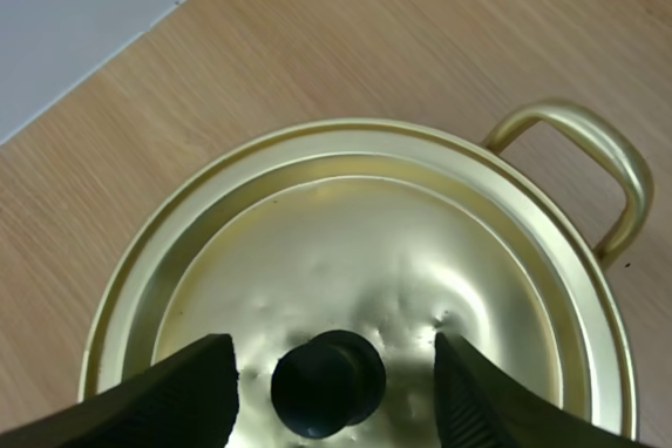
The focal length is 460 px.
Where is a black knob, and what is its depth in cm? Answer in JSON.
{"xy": [328, 380], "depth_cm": 11.6}
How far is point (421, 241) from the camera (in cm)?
15.0
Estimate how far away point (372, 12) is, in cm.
25.0
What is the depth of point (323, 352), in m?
0.12
